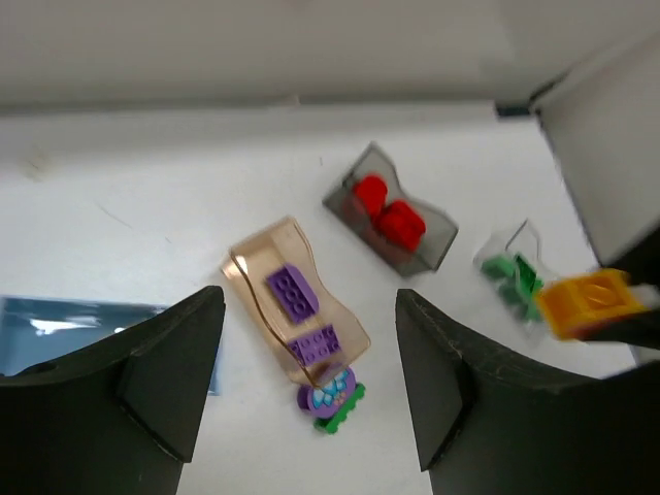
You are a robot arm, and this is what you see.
1. Which is closest to the pincers, the yellow-orange lego at (573, 304) or the purple lego at (287, 284)?
the yellow-orange lego
